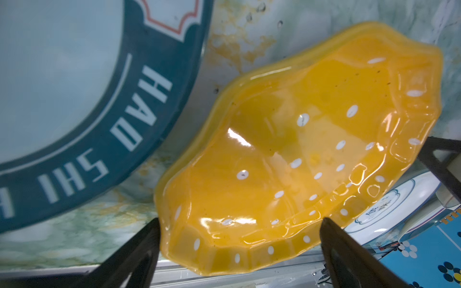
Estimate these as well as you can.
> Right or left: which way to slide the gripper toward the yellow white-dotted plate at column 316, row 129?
right
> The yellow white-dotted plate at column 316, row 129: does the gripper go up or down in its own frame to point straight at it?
up
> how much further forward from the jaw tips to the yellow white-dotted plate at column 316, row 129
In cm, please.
3.0 cm
